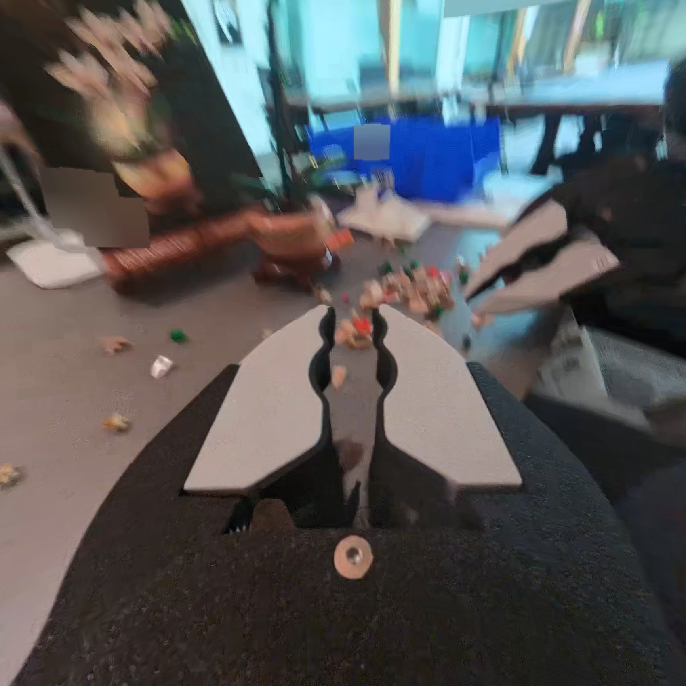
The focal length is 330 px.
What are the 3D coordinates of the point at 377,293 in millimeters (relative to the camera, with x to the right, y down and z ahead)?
(33, -49, 306)

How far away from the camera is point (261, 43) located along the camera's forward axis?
4.458 meters

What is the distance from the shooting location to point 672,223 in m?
0.189

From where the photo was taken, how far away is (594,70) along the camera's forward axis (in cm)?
408.7

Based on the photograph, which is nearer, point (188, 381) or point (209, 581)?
point (209, 581)

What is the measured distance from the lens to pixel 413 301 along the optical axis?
0.301 metres

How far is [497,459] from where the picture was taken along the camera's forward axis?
0.068 metres

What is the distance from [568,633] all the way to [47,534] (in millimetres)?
218

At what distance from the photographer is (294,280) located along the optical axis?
13.68 inches

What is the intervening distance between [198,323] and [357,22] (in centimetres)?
603.7

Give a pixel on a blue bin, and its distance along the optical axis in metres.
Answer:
[428,153], 0.467 metres

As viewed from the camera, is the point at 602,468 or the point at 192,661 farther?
the point at 602,468

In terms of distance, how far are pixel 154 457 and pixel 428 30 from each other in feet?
20.894

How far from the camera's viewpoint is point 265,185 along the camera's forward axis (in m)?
0.290

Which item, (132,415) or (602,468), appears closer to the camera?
(132,415)

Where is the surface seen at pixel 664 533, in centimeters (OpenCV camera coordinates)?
(19.7, 11.6, 19.7)

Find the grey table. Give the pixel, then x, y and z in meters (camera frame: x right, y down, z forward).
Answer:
[50, 363], at (-0.229, 0.015, 0.265)

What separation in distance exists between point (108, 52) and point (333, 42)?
5740 millimetres

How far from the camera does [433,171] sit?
47.9 centimetres
